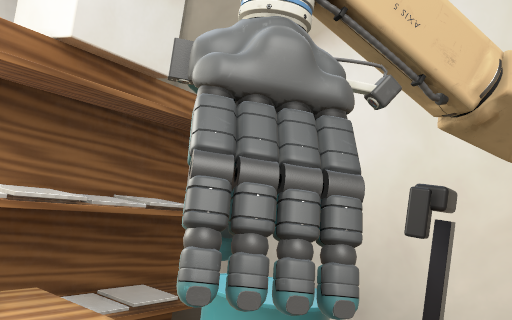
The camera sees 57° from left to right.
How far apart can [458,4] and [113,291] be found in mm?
1946

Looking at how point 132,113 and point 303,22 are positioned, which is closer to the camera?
point 303,22

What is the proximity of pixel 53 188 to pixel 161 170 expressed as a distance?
0.58 metres

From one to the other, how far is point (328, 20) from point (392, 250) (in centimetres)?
184.3

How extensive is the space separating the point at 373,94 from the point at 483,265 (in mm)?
1778

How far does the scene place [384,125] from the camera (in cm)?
218.8

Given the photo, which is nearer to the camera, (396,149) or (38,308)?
(38,308)

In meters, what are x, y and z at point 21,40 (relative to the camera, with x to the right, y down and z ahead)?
(-0.824, -0.420, 1.651)

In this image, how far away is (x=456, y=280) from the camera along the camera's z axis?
1938 mm

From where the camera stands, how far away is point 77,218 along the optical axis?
1.91 m

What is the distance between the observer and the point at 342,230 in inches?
11.25

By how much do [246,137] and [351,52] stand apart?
2149 millimetres

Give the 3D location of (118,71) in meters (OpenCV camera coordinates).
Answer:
(-0.590, -0.380, 2.016)

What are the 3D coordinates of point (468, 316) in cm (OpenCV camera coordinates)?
(85.8, 63.2, 189.7)

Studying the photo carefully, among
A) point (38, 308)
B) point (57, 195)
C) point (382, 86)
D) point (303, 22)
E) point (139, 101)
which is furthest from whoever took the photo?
point (139, 101)

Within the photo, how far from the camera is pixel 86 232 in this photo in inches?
76.97

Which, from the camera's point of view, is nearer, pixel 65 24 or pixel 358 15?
pixel 358 15

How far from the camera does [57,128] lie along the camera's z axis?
1.80 metres

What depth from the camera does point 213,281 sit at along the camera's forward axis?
259mm

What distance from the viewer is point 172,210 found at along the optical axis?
6.231 feet

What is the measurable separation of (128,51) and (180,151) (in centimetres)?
62.9

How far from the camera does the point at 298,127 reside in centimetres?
31.4

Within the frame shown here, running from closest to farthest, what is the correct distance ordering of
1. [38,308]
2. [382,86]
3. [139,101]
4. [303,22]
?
[303,22] < [382,86] < [38,308] < [139,101]
